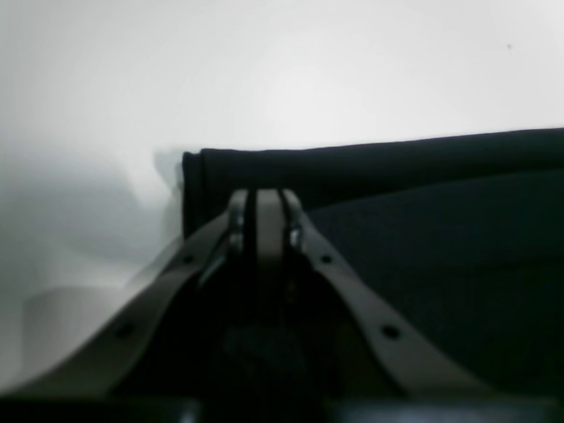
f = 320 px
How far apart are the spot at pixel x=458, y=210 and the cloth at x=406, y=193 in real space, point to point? 0.032m.
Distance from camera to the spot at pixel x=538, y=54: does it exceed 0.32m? No.
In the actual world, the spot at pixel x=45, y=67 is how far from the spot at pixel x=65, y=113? 0.027m.
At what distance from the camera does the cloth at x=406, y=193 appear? 0.176m.
